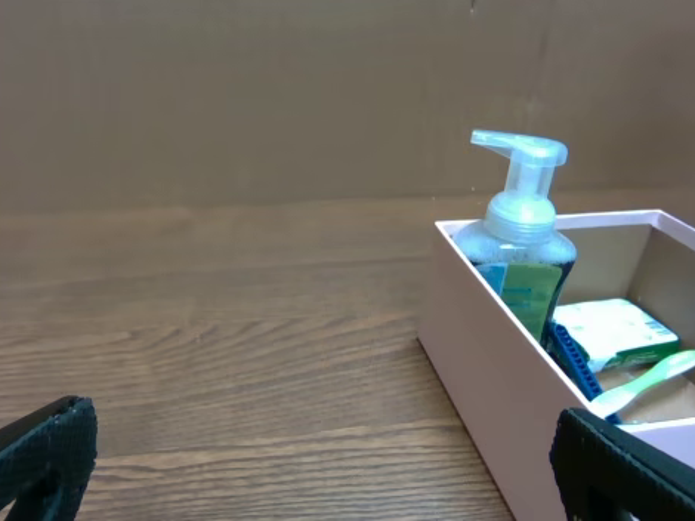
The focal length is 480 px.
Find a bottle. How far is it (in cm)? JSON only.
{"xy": [522, 255], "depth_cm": 30.5}
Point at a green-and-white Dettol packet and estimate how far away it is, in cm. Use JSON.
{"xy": [621, 338], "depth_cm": 34.9}
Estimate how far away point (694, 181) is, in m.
0.70
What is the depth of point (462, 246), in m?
0.32
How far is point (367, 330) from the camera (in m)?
0.40
